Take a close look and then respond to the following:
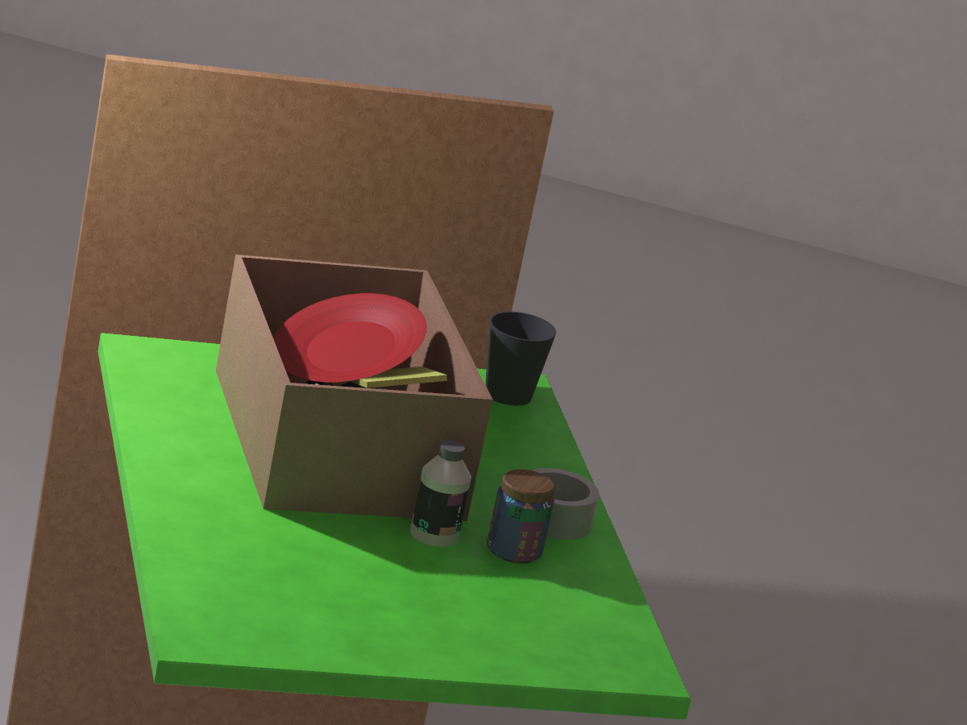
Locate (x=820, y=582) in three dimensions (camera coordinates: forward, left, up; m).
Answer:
(5.894, -0.621, -0.405)

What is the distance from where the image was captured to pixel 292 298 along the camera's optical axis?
4.207m

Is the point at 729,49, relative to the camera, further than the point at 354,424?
Yes

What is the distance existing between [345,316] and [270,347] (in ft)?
0.746

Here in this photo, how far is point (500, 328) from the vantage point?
4.334 m

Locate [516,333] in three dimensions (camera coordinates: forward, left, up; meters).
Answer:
(4.348, -0.044, 0.039)

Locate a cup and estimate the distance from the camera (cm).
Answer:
(516, 355), 427.3 cm

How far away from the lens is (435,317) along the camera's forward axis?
4161mm

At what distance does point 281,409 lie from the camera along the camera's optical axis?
3.851m

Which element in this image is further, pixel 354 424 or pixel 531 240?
pixel 531 240

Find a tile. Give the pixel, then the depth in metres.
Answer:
[401, 377], 3.996 metres

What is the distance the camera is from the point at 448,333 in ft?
13.441

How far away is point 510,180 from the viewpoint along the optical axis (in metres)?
4.595

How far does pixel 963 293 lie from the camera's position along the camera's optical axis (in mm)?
7357

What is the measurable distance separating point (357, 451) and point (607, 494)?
219.5 centimetres

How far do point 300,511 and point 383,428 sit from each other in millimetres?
147

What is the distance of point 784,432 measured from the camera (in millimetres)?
6465

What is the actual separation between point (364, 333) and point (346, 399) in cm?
25.8

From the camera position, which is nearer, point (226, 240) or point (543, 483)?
point (543, 483)
